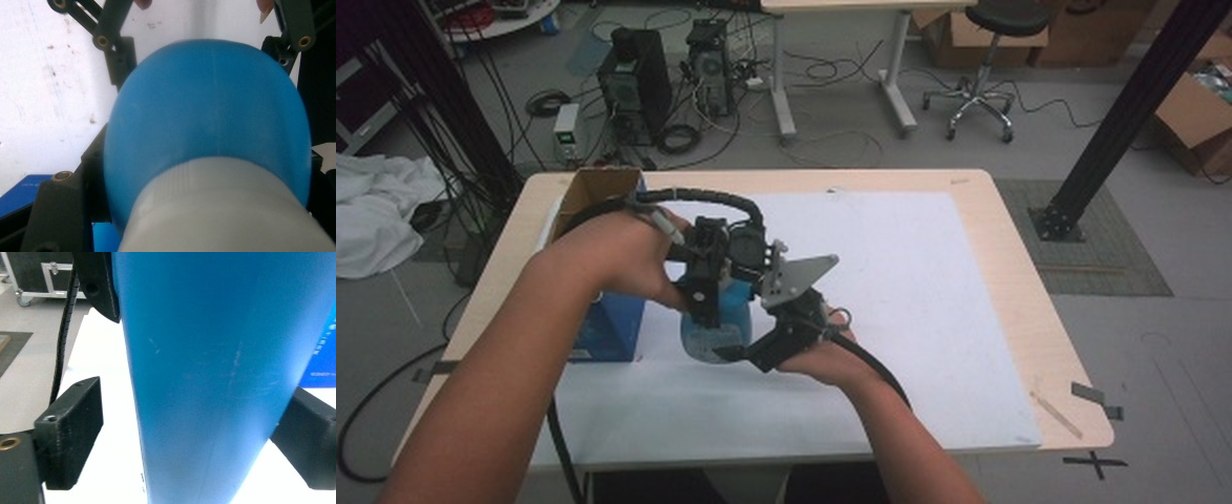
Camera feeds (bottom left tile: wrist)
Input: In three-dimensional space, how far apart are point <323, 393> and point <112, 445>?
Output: 29.0 cm
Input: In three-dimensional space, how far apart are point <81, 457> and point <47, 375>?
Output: 132.5 cm
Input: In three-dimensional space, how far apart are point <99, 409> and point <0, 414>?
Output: 119.4 cm
